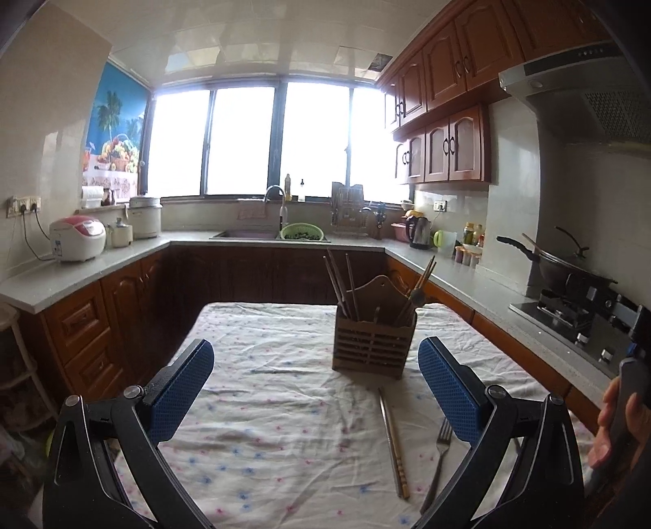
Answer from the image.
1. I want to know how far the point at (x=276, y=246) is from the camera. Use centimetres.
Roughly 152.9 centimetres.
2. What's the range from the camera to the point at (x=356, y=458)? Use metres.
Roughly 0.262 metres.
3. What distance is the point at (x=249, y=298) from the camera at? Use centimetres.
Roughly 160.9 centimetres.
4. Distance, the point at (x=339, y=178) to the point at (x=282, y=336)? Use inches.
Roughly 74.8 inches.
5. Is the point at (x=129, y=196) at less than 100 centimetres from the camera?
No.
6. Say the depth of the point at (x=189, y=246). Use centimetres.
Roughly 147.3 centimetres.
